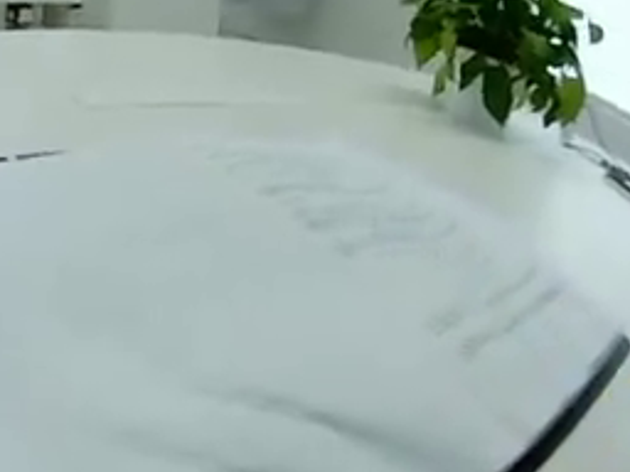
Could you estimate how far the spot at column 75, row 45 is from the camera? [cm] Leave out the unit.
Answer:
73
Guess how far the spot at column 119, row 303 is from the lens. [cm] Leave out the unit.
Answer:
19
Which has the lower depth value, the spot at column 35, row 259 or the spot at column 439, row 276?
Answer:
spot at column 35, row 259
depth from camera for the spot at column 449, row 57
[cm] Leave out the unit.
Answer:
84
